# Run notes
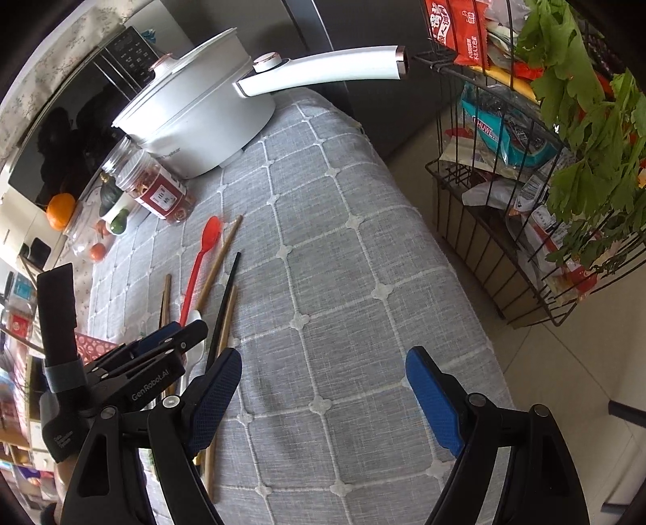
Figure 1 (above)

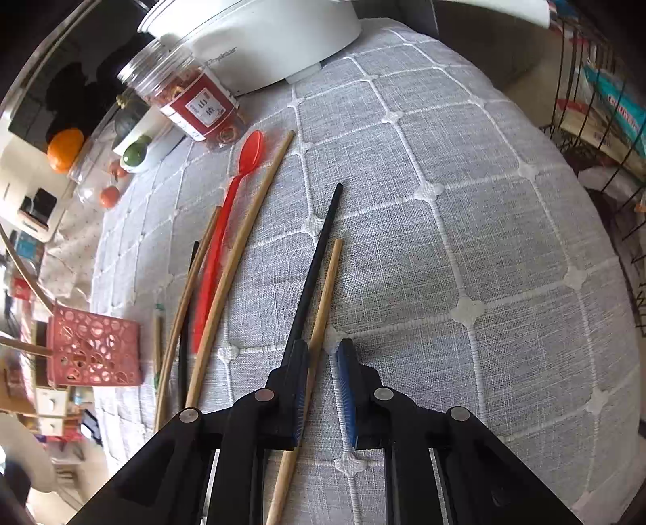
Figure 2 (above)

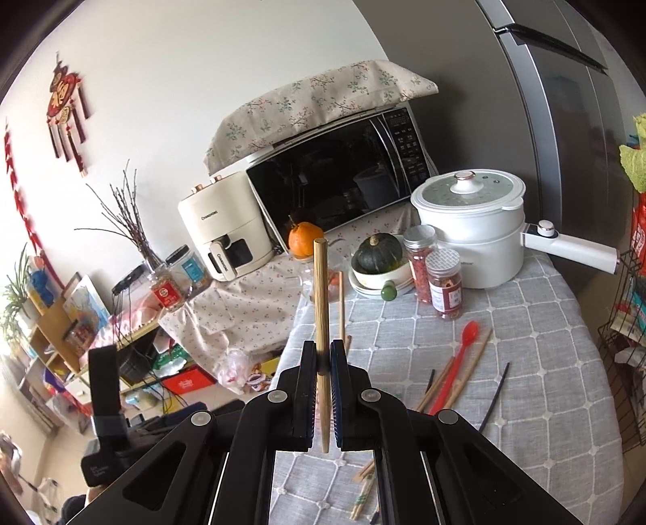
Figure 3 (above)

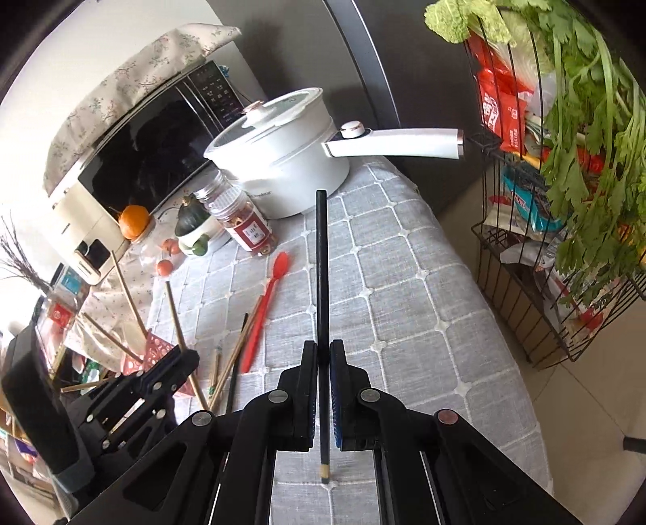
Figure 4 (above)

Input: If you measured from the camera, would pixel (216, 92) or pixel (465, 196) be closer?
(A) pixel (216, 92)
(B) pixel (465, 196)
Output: A
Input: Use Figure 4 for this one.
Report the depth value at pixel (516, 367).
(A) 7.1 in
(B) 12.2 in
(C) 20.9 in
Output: A
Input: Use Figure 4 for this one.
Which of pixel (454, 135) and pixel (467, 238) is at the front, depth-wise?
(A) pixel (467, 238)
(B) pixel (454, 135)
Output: B
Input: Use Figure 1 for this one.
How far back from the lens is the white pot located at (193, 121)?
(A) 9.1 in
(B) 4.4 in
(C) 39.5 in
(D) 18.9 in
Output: A
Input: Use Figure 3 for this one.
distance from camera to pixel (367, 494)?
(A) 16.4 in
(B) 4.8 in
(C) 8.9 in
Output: C
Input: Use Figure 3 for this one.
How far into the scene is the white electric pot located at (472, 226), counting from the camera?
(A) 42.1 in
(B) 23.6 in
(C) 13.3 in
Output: C
